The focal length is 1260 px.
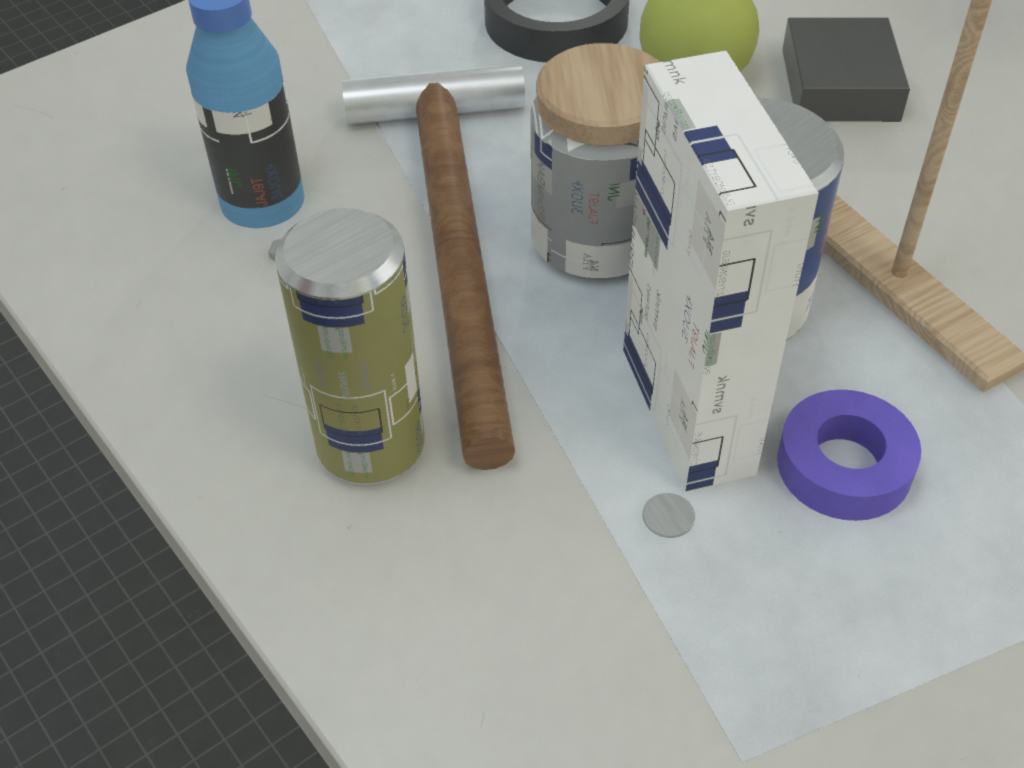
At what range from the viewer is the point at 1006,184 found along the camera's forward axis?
29.03 inches

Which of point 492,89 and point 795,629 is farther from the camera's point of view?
point 492,89

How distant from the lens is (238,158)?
2.245 feet

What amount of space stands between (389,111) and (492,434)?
0.882ft

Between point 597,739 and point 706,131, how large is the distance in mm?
249

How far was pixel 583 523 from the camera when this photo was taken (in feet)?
1.926

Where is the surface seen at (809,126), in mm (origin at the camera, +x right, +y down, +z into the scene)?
(141, -122, 600)

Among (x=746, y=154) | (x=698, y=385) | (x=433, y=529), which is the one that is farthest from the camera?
(x=433, y=529)

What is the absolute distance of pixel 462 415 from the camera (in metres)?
0.604

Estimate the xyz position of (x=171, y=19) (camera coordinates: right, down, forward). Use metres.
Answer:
(-0.232, -0.249, 0.861)

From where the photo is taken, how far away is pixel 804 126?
0.600m

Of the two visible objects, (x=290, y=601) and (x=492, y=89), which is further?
(x=492, y=89)

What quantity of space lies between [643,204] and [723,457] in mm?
122

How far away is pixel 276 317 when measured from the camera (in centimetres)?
67.7

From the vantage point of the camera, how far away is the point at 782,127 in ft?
1.967

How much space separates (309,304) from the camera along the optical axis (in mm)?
509

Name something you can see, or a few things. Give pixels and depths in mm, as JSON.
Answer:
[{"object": "box", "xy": [712, 264], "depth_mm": 492}, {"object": "bottle", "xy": [243, 115], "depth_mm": 663}]

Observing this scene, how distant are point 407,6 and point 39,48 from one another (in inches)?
73.03
